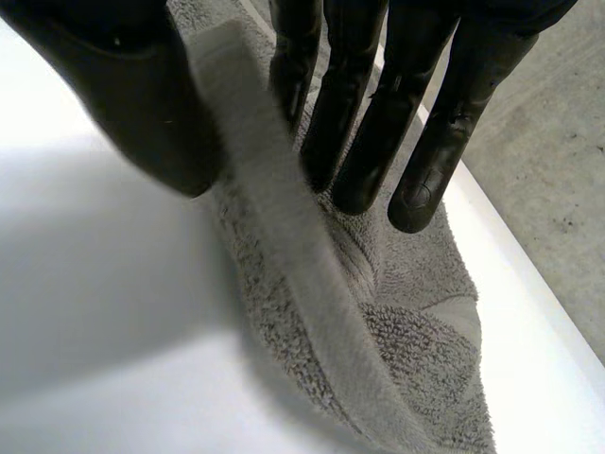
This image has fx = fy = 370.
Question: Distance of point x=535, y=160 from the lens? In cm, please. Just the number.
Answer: 59.7

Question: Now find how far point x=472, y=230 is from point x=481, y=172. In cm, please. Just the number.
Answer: 18.3

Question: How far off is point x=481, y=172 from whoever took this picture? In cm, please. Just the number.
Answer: 64.8

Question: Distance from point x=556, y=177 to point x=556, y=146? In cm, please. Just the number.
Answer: 4.9

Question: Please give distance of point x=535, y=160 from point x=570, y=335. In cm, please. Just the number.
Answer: 27.2

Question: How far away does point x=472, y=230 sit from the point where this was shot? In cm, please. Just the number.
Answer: 51.6

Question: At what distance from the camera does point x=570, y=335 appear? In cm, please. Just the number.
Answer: 53.9

